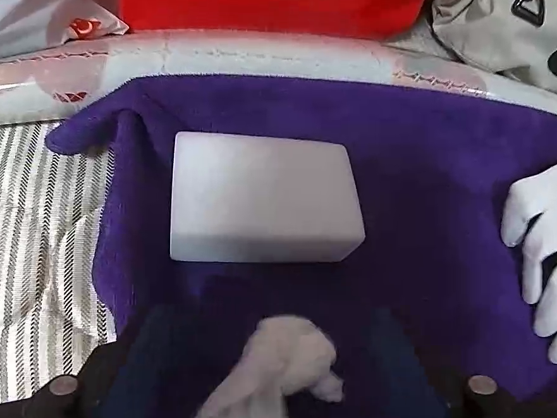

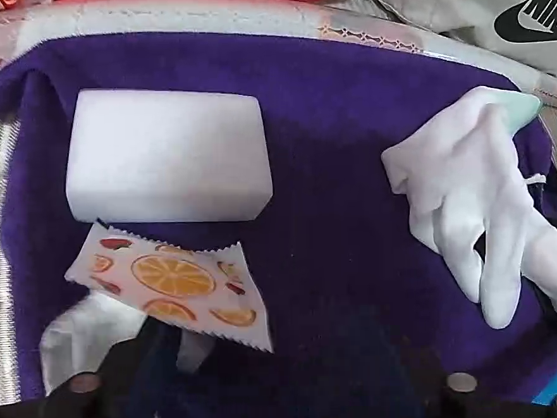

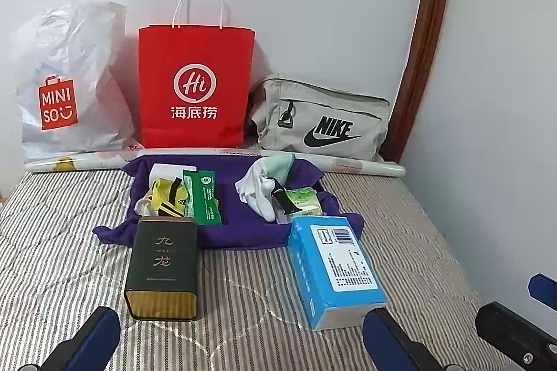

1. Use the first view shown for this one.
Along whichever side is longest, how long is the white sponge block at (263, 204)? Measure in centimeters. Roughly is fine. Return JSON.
{"value_cm": 8}
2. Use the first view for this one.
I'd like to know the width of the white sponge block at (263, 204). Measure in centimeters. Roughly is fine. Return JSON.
{"value_cm": 6}
